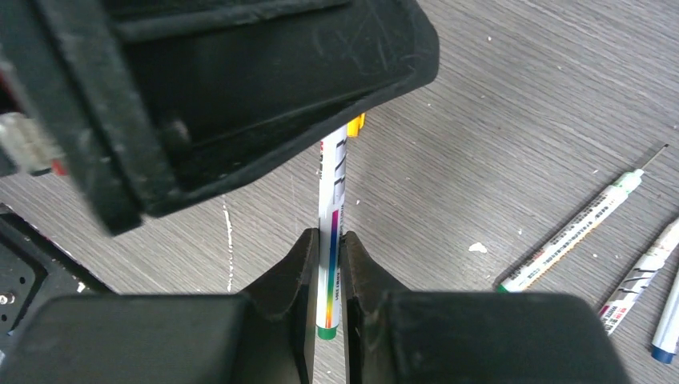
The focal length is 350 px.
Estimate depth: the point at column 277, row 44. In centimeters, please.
About 6.4 cm
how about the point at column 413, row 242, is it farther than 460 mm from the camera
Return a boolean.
False
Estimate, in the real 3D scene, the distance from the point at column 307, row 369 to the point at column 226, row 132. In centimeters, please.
About 7.1 cm
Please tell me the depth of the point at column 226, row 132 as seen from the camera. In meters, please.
About 0.063 m
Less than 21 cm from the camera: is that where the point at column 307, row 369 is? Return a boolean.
True
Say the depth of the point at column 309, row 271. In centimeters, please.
About 10.0 cm
